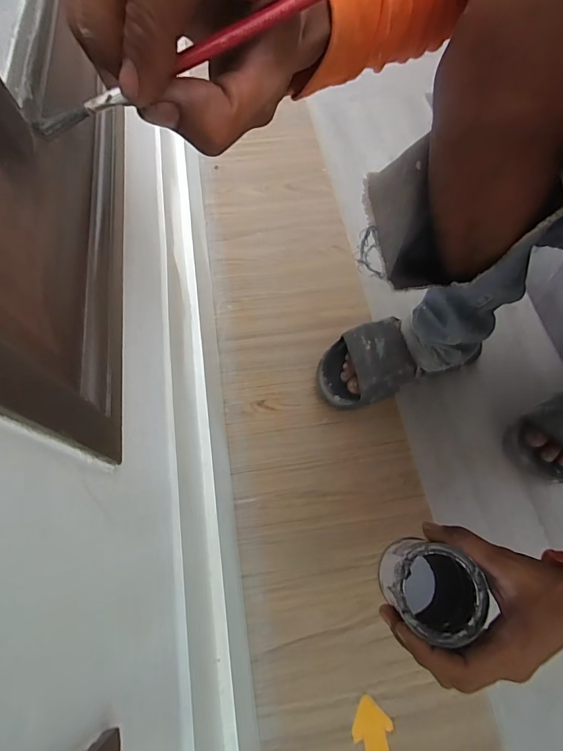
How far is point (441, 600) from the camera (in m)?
0.264
